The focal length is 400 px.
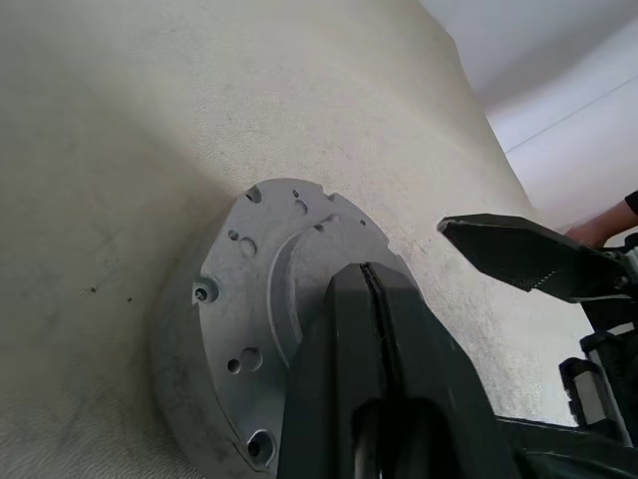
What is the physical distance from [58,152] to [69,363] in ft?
0.188

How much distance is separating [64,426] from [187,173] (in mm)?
83

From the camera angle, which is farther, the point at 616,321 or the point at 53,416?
the point at 616,321

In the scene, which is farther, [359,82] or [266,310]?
[359,82]

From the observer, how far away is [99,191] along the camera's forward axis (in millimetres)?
109

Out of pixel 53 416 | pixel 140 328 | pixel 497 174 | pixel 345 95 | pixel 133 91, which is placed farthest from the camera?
pixel 497 174

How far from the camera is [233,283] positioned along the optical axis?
0.304 feet

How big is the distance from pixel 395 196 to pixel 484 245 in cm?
10.0

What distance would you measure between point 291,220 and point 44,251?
0.064 m

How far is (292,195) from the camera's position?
0.413 feet

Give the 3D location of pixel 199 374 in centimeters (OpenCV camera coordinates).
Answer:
(-2.5, 2.8, 8.0)

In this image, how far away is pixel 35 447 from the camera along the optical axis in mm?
76

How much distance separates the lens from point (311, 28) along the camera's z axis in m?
0.270

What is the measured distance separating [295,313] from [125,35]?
0.123 meters

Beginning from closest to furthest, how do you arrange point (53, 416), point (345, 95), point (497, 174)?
1. point (53, 416)
2. point (345, 95)
3. point (497, 174)

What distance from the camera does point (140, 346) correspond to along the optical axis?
0.323ft

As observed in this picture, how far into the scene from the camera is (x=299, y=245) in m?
0.110

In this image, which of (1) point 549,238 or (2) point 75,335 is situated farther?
(1) point 549,238

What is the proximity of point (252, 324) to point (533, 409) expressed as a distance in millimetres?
236

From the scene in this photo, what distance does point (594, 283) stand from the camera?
148 millimetres

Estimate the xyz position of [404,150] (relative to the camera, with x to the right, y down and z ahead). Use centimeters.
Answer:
(6.2, -6.7, 29.2)

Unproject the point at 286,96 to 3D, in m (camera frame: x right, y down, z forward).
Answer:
(-0.018, -0.075, 0.205)

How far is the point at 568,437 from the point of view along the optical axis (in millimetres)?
73
